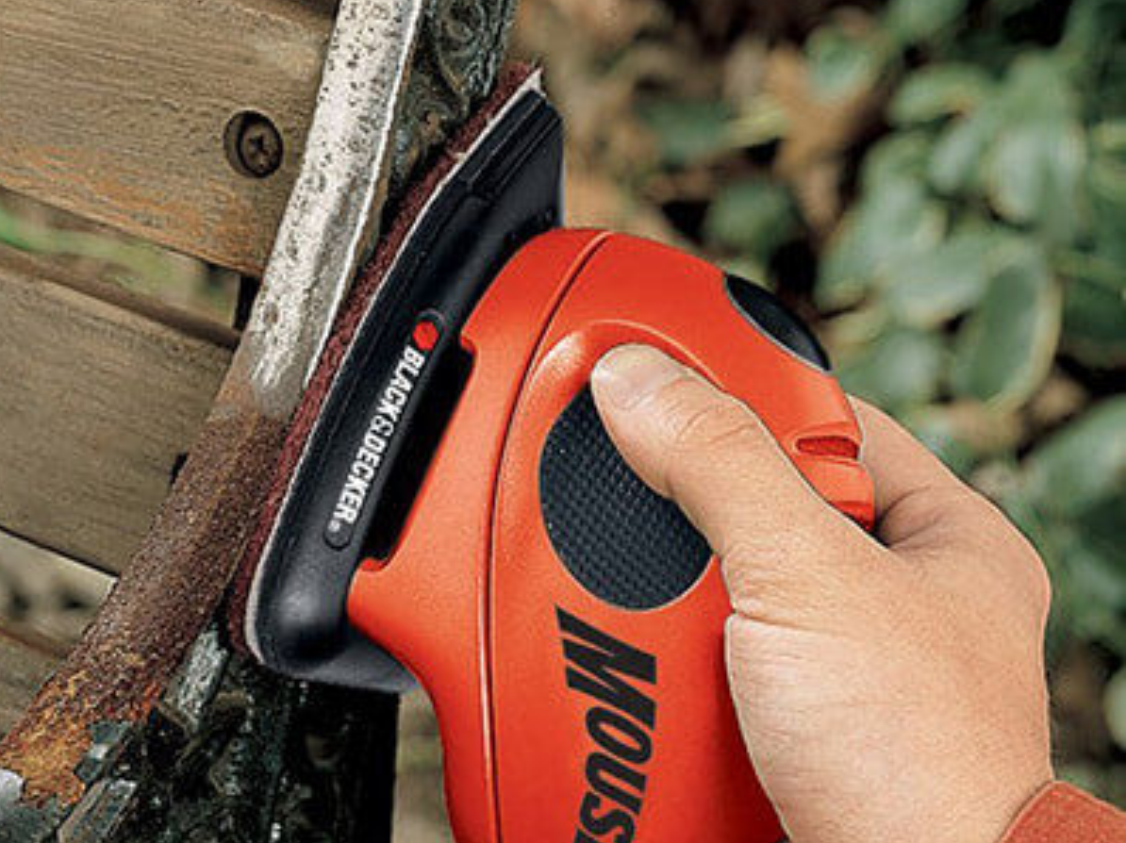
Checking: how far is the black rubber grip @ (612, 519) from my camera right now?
The distance from the camera to the black rubber grip @ (612, 519) is 67.4 cm.

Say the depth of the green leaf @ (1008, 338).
From the lens, the green leaf @ (1008, 338) is about 115.1 cm away.

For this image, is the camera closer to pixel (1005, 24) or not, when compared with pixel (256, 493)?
no

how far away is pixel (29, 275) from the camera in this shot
Looking through the camera, pixel (29, 275) is about 77.3 cm away.

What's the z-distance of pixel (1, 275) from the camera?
The picture puts pixel (1, 275) at a depth of 77.2 cm.

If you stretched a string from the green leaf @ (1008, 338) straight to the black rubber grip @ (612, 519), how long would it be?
Between the green leaf @ (1008, 338) and the black rubber grip @ (612, 519), the distance is 50.4 cm.

